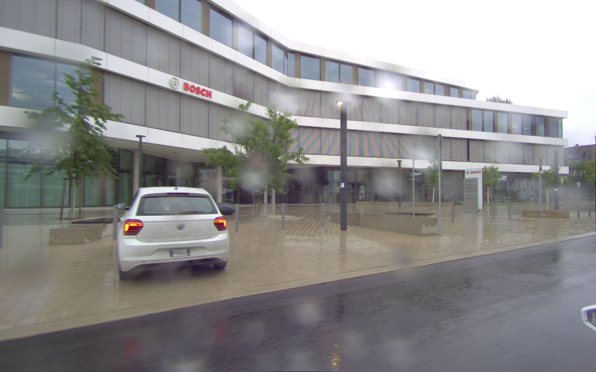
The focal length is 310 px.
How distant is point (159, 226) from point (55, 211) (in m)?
15.6

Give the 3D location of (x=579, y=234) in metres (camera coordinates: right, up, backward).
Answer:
(8.99, -1.43, -9.84)

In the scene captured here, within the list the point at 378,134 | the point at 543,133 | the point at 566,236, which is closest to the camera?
the point at 566,236

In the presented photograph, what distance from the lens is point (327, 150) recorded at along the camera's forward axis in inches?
1432

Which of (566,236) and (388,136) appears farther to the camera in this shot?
(388,136)

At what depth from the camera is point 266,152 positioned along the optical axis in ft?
50.3

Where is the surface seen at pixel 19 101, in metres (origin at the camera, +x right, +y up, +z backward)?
(-15.97, 4.72, -17.38)

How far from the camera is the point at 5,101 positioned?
1734 centimetres

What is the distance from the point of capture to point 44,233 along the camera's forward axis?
8.85 meters

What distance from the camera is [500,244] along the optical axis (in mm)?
8043

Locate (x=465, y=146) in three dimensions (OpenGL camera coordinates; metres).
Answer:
(23.10, 5.67, -42.71)

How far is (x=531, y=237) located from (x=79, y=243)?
1243 cm

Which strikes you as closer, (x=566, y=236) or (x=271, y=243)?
(x=566, y=236)

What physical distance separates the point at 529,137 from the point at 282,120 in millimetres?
46875

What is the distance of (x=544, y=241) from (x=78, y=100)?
18195mm

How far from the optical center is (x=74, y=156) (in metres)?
13.7

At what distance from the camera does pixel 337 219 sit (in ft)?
44.6

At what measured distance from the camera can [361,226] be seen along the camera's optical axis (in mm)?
12089

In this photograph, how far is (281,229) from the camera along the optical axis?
10736mm

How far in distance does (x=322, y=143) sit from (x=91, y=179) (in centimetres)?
2597

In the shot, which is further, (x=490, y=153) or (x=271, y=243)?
(x=490, y=153)

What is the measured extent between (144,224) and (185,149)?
23015mm

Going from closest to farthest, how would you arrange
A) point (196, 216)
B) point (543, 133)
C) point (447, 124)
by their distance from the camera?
point (196, 216) → point (447, 124) → point (543, 133)
